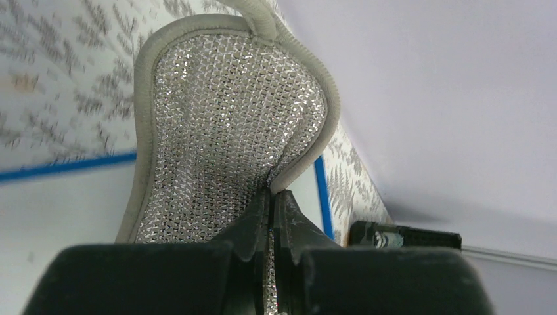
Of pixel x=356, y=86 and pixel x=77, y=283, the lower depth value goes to pixel x=77, y=283.
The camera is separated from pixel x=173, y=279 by 3 cm.
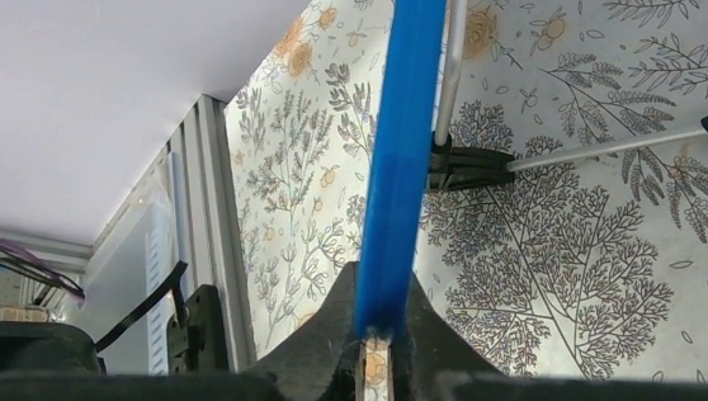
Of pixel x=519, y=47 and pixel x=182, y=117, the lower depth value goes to pixel x=519, y=47.
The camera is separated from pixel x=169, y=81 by 54 cm.
